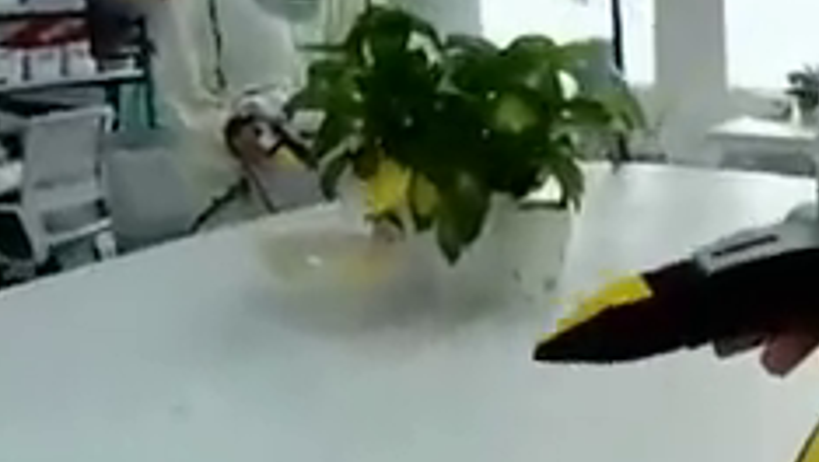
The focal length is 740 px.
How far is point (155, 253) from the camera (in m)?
1.164
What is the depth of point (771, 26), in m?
4.843
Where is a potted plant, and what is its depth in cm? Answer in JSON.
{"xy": [463, 134], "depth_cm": 73.1}
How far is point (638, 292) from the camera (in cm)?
24.0
